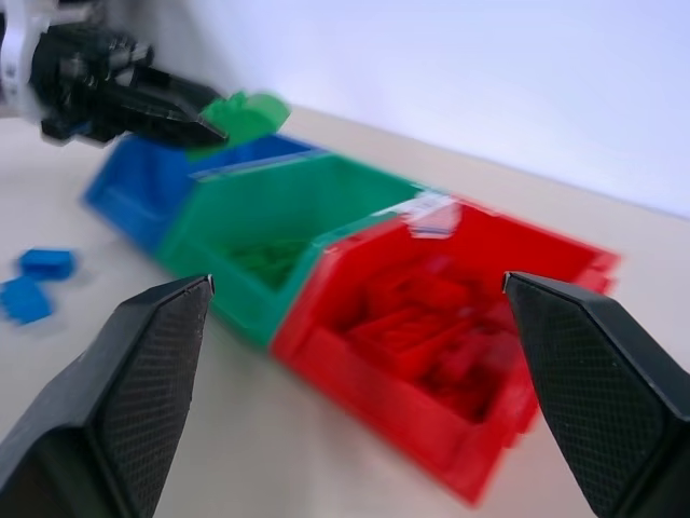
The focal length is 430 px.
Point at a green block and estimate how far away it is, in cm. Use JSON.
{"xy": [252, 118], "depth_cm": 24.5}
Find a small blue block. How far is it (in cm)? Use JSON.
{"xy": [41, 264], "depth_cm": 29.0}
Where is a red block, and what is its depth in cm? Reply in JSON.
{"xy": [399, 328], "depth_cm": 22.6}
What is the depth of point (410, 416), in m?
0.190
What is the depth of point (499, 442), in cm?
16.4
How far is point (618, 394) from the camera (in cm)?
6.3
